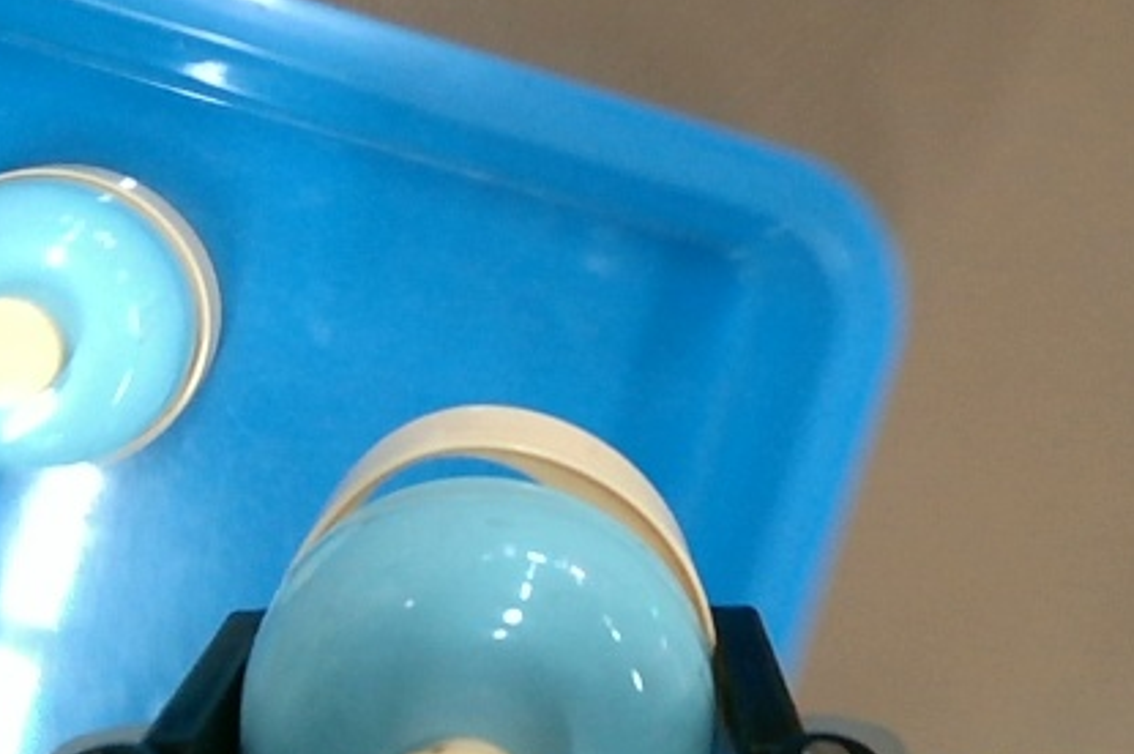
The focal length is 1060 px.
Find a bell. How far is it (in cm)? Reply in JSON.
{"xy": [479, 711], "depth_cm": 11.2}
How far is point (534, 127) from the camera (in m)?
0.212
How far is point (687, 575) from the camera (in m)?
0.139
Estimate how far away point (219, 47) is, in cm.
20.2
